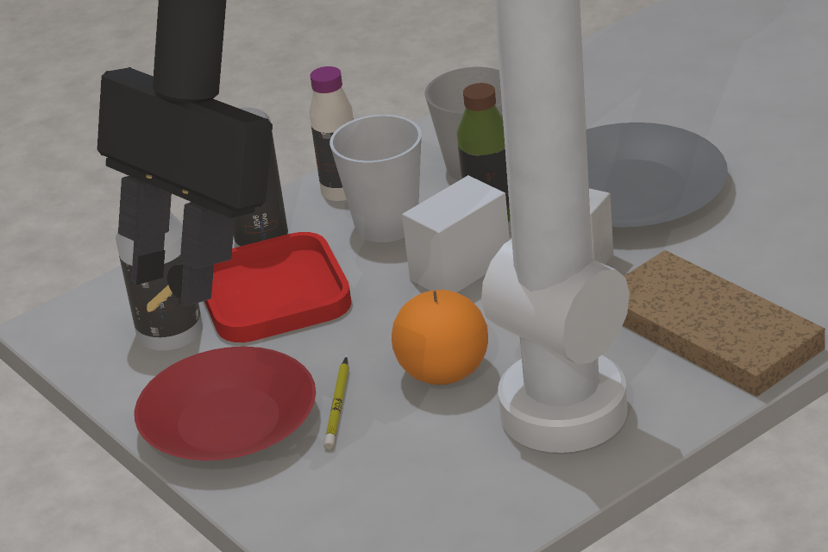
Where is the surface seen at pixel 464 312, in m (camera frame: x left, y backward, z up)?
(-0.043, -1.771, -0.031)

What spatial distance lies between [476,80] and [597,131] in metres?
0.132

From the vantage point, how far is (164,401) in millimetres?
1806

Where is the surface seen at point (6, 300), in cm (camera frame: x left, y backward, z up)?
(70.1, -358.2, -4.2)

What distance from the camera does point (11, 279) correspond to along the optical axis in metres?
3.636

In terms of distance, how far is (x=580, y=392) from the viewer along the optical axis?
170.7cm

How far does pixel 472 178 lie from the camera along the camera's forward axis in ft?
6.357

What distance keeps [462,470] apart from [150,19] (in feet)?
9.350

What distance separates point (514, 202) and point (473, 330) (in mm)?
186

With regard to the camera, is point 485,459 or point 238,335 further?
point 238,335

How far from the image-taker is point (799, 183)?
201.3cm

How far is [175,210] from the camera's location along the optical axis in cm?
376.7

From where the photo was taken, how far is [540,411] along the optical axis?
1.707m

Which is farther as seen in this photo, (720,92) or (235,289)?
(720,92)

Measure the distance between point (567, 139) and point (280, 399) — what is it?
1.272ft

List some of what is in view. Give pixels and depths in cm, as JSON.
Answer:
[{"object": "box", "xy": [455, 235], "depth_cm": 188.7}, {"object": "plate", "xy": [224, 403], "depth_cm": 181.0}]

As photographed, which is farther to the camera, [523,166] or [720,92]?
[720,92]

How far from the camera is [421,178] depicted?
6.852 ft
